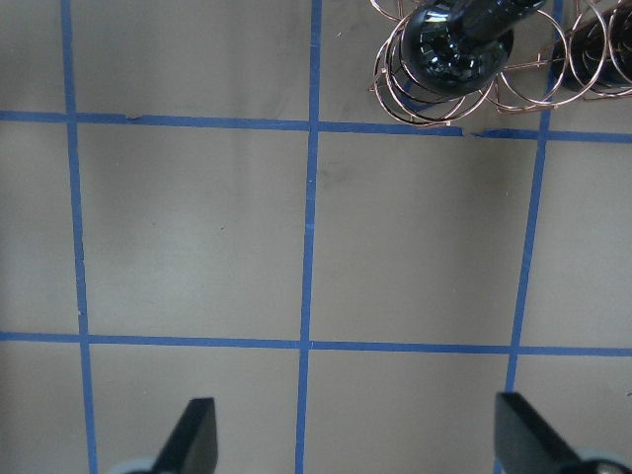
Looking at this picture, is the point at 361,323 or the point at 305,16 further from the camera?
the point at 361,323

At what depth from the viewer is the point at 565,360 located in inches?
20.62

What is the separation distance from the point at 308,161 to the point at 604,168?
1.025 ft

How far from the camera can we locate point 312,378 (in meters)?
0.523

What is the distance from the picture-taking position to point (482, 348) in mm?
519

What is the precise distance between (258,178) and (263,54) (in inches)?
4.80

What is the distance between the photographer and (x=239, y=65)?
453 millimetres

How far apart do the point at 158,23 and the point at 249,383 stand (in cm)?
39.3

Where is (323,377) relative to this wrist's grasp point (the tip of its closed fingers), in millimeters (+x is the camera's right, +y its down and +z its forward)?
(-9, 105, 364)

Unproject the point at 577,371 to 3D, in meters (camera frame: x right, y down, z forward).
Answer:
(0.296, 0.160, 0.527)

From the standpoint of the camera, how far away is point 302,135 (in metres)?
0.468

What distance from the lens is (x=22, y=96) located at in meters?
0.455

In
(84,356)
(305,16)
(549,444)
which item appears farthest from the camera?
(84,356)

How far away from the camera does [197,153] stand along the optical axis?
1.541ft

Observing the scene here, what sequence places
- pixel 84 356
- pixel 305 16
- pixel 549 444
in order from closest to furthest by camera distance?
pixel 549 444 < pixel 305 16 < pixel 84 356

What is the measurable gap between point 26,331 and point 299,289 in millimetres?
309

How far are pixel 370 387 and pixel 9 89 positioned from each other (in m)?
0.495

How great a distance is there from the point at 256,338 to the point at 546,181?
1.172ft

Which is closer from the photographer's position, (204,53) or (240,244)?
(204,53)

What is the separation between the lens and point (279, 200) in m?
0.481

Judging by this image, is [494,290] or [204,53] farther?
[494,290]

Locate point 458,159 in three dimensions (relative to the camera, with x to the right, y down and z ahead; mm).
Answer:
(142, -78, 475)

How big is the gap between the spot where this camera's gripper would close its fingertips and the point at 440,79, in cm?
22.6

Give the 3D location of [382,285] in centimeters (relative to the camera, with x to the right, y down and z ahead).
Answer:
(6.7, 5.7, 50.2)

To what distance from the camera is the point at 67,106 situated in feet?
1.502

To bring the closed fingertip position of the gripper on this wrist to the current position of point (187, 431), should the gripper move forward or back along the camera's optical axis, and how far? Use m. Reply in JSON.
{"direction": "back", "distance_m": 0.037}

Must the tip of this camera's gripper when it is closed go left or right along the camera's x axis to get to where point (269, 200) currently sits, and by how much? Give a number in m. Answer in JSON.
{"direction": "left", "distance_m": 0.066}
